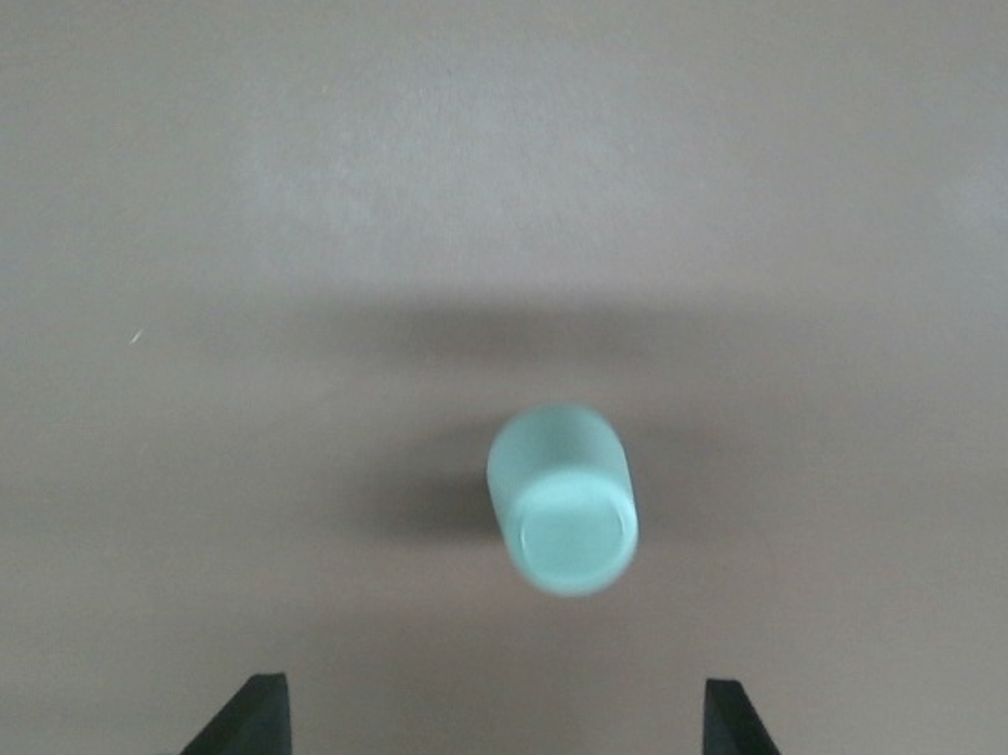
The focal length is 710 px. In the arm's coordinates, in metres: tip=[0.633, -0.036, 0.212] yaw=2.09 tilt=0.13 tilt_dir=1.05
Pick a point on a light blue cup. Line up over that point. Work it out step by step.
Light blue cup: pixel (559, 477)
Going straight down, the gripper lands at: (498, 488)
Error right in the image ~ 0.025 m
Error up in the image ~ 0.012 m
Image right, in the arm's axes = (cos(yaw), sin(yaw)) = (cos(2.09), sin(2.09)) = (-0.496, 0.868)
Image up, in the arm's axes = (-sin(yaw), cos(yaw)) = (-0.868, -0.496)
Move = error right * image right + error up * image up = 0.025 * (-0.496, 0.868) + 0.012 * (-0.868, -0.496) = (-0.023, 0.016) m
Goal = tip + move = (0.633, -0.036) + (-0.023, 0.016) = (0.610, -0.020) m
Length of the move = sqrt((-0.023)**2 + 0.016**2) = 0.028 m
Lined up before moving (within 0.02 m)? 0.028 >= 0.02, so no
